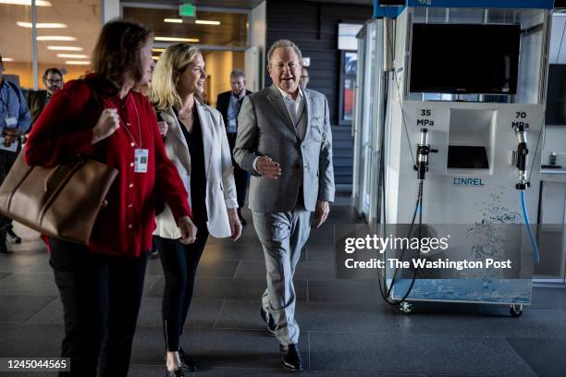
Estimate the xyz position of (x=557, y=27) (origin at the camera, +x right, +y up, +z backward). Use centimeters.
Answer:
(219, 129, -457)

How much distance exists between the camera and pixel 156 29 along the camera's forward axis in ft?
31.7

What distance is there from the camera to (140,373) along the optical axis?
8.94 feet

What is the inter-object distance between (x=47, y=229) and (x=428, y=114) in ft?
8.29

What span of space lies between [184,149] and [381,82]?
3.42 m

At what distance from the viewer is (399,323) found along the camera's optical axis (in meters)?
3.52

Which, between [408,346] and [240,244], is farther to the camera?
[240,244]

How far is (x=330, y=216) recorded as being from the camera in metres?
7.28

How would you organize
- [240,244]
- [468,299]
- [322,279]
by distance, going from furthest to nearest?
1. [240,244]
2. [322,279]
3. [468,299]

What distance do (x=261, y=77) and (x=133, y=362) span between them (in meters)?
7.19

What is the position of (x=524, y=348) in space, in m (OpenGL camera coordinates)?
(1.33, -0.88, -3.16)

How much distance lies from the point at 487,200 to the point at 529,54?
1022 mm

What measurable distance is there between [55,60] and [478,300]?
7.83m

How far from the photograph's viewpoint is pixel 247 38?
9.93 m

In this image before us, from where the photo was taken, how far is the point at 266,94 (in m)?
2.90

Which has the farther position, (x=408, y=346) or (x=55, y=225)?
(x=408, y=346)

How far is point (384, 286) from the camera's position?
13.1 feet

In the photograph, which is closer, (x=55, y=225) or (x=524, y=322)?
(x=55, y=225)

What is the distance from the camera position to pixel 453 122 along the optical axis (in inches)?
146

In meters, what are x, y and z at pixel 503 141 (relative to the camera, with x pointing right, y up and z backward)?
(1.38, 0.29, -3.59)

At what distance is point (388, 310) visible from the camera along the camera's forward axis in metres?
3.79

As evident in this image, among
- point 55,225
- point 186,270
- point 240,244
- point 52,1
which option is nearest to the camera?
point 55,225

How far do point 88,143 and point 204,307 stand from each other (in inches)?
87.2
